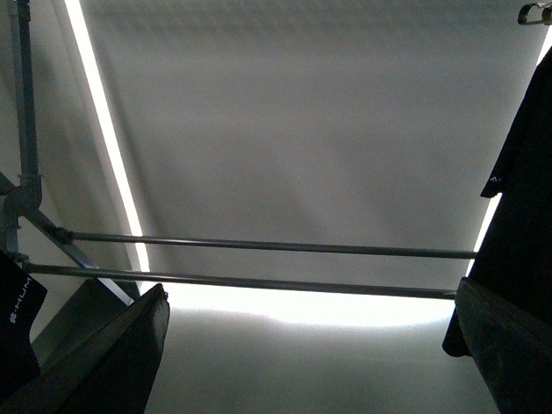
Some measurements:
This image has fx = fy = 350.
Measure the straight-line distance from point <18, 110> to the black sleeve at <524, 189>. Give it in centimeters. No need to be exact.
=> 124 cm.
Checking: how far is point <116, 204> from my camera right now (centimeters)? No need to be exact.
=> 146 cm.
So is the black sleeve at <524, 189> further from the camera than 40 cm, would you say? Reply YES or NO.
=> YES.
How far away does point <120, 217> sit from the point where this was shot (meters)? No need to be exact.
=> 1.49 m.
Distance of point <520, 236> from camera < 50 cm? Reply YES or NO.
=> NO.
